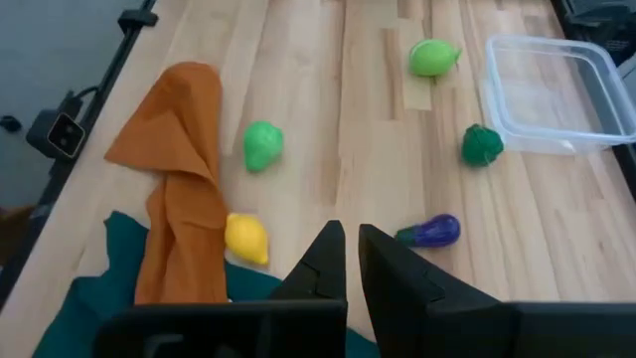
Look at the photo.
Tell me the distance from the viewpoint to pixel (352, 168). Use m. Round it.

Its depth is about 0.42 m.

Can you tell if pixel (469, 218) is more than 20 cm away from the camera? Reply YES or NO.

YES.

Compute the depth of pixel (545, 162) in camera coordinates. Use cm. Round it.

Around 44 cm.

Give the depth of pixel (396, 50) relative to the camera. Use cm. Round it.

Its depth is about 53 cm.

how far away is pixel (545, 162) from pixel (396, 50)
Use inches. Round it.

Just about 11 in.

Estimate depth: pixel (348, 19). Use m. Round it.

Roughly 0.56 m.

